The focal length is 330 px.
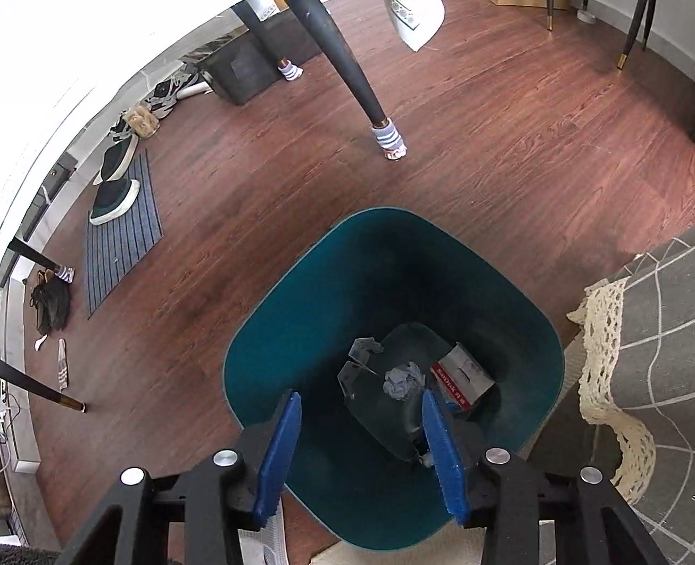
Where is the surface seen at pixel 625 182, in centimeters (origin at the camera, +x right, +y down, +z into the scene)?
(58.6, -23.2, 48.7)

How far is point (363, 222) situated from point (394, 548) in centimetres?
25.6

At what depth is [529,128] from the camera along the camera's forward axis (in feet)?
1.953

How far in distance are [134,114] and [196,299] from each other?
0.948m

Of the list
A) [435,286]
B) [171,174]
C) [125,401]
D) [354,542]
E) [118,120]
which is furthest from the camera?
[118,120]

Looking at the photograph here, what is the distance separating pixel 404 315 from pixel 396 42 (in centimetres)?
91.2

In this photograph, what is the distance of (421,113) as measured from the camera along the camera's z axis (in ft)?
2.244

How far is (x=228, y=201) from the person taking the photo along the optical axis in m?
0.740

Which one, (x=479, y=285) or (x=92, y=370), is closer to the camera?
(x=479, y=285)

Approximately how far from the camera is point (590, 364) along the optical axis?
0.151m

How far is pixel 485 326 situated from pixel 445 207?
1.046 feet

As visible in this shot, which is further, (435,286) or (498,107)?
(498,107)

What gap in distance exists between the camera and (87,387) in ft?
2.270

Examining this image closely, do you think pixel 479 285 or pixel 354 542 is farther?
pixel 479 285

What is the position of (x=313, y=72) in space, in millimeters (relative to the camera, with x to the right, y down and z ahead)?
(-114, -667, 878)

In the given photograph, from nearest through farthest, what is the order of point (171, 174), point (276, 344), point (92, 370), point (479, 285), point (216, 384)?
point (479, 285) → point (276, 344) → point (216, 384) → point (92, 370) → point (171, 174)

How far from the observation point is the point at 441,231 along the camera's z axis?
243mm

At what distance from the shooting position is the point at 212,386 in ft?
1.877

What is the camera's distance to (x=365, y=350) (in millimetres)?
456

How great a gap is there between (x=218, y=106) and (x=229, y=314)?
0.792m

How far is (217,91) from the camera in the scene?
92.3 centimetres

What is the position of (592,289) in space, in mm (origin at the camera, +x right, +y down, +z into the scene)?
(352, 2, 375)

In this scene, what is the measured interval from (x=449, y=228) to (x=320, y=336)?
323 millimetres
